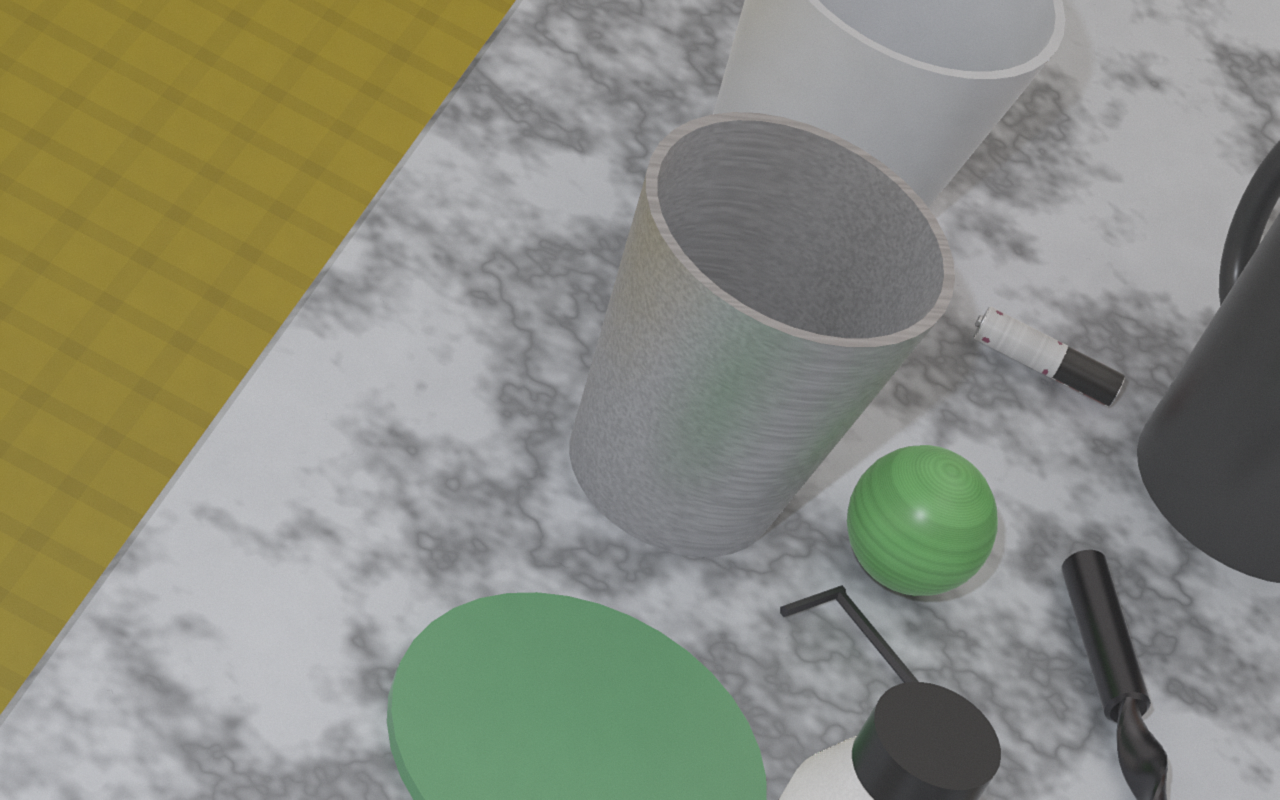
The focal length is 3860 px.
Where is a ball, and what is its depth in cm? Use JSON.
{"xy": [922, 520], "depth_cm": 100.0}
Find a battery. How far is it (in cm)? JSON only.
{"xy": [1048, 356], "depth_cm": 110.6}
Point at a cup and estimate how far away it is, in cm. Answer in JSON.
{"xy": [725, 375], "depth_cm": 95.3}
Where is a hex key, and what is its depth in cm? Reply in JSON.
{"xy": [858, 620], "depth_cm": 101.1}
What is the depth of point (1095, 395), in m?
1.108
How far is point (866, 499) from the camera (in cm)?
100.8
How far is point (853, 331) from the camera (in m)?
1.009
